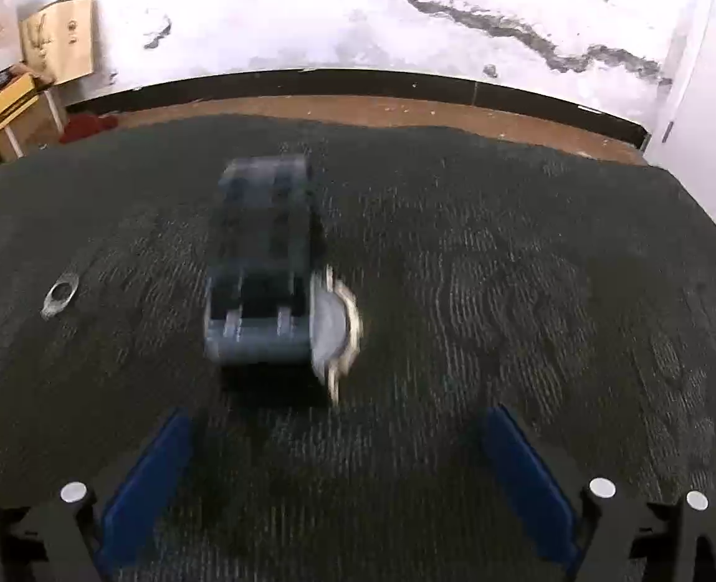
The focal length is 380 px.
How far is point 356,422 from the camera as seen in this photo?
11.3cm

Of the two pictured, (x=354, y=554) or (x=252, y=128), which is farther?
(x=252, y=128)

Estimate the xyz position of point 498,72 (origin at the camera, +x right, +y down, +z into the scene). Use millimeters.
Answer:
(514, -793, 1155)

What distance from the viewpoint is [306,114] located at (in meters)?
1.159

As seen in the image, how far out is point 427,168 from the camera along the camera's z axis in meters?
0.200

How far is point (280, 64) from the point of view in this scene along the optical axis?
1.176 meters

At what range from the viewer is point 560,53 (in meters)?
1.050

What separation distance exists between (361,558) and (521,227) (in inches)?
6.18

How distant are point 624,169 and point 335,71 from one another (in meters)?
1.214

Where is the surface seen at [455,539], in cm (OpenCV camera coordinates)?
(2.9, 7.1, 9.0)

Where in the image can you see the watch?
(276, 273)

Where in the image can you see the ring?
[61, 293]

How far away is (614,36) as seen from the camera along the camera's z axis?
937 mm

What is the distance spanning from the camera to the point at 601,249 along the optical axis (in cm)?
16.8

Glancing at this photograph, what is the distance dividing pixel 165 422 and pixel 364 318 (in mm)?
76

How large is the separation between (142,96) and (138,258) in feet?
4.975

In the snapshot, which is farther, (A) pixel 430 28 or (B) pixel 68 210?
(A) pixel 430 28

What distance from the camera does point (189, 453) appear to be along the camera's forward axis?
101mm
